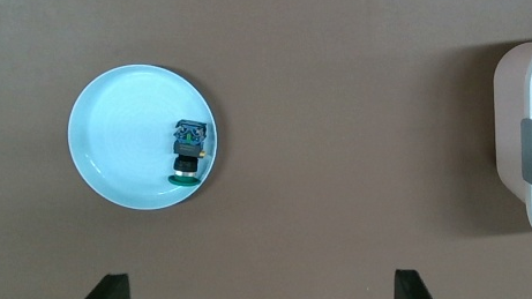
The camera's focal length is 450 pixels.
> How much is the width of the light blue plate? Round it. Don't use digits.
Eighteen centimetres.
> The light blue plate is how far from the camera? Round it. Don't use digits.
Fifty-seven centimetres.
